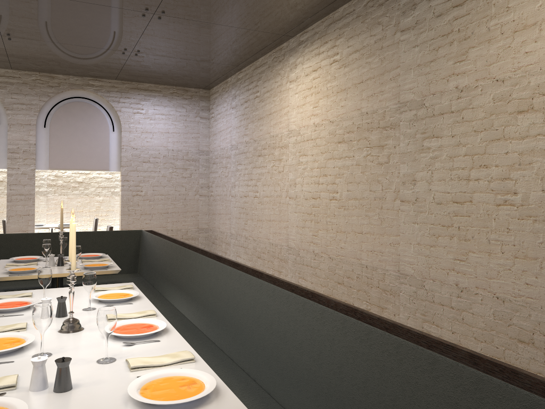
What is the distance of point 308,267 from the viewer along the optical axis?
6645 millimetres

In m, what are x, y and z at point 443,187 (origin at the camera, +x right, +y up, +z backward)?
(1.59, -0.02, -4.40)

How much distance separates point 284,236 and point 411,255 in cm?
286

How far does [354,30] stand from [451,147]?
2166 millimetres

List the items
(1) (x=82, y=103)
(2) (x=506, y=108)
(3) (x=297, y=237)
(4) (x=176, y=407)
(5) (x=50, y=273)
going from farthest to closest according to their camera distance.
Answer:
(1) (x=82, y=103) → (3) (x=297, y=237) → (2) (x=506, y=108) → (5) (x=50, y=273) → (4) (x=176, y=407)

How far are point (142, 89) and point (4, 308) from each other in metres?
7.93

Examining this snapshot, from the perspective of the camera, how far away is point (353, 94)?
18.7 ft

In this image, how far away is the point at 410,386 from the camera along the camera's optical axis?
1.57 metres

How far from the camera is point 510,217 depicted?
3.75m

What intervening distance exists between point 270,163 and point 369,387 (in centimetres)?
620

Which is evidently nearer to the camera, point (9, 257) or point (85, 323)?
point (85, 323)

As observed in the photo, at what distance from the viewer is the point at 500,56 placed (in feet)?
12.6

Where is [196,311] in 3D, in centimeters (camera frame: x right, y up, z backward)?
(-61, -101, -376)

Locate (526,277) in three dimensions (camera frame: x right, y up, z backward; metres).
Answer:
(1.95, -0.71, -3.62)

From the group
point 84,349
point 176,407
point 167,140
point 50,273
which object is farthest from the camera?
point 167,140

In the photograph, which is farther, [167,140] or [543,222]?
[167,140]

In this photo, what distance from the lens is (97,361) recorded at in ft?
6.74

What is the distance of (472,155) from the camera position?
13.4ft

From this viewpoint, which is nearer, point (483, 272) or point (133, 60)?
point (483, 272)

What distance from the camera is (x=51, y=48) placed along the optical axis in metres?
7.80

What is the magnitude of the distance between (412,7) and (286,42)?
2858 millimetres

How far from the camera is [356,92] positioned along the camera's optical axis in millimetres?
5664

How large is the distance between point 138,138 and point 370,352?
361 inches
